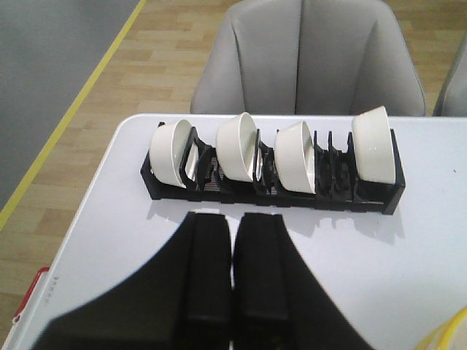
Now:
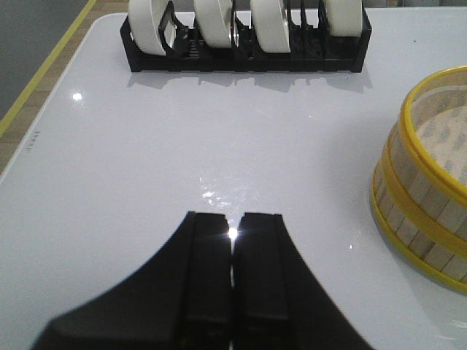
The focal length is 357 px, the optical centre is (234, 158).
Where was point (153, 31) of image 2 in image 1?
[173, 171]
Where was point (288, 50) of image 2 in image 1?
[312, 191]
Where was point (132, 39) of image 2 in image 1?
[152, 173]
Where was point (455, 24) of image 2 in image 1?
out of view
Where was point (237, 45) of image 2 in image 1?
[259, 177]
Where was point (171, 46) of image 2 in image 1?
[190, 176]
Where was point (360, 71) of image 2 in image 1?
[392, 213]
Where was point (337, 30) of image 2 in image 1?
[367, 176]
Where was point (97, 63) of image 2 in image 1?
[119, 184]
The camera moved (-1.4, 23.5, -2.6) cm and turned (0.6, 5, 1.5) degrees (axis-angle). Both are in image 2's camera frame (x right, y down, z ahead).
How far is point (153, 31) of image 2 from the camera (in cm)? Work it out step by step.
In image 1: (173, 171)
Lens distortion: small
Without the rotation = (173, 171) rotated by (-0.6, -5, -1.5) degrees = (141, 177)
Disparity in y = 177 - 31 = 146 px
Pixels from centre = 177 - 158 = 19 px
Depth = (focal length * move down - pixels from centre * move ahead) / disparity = (357 * 23.5 - 19 * (-2.6)) / 146 = (8389.5 - (-49.4)) / 146 = 8438.9 / 146 = 57.8 cm
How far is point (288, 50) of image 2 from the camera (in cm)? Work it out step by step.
In image 1: (312, 191)
Lens distortion: small
Without the rotation = (312, 191) rotated by (-0.6, -5, -1.5) degrees = (281, 193)
Disparity in y = 193 - 50 = 143 px
Pixels from centre = 193 - 158 = 35 px
Depth = (focal length * move down - pixels from centre * move ahead) / disparity = (357 * 23.5 - 35 * (-2.6)) / 143 = (8389.5 - (-91)) / 143 = 8480.5 / 143 = 59.3 cm
